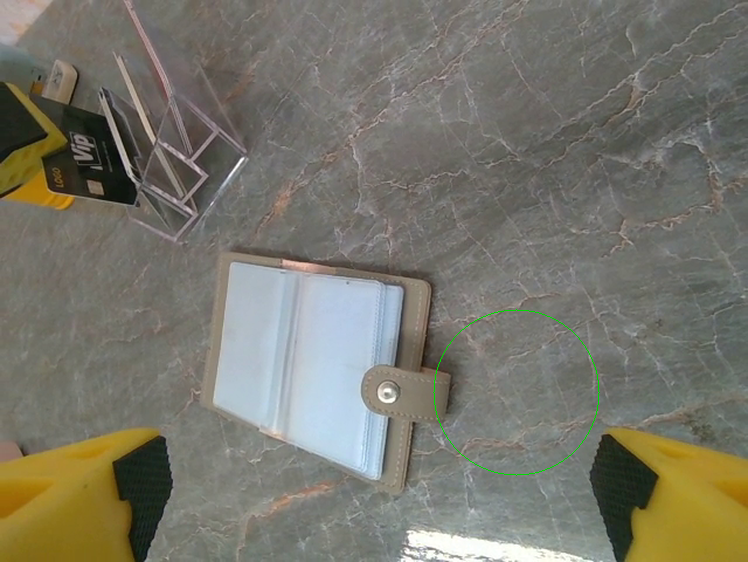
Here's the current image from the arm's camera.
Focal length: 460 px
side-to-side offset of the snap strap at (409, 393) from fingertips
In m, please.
Should be 0.013 m to the right.

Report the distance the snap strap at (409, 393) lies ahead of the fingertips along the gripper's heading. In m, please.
0.087 m along the approach axis.

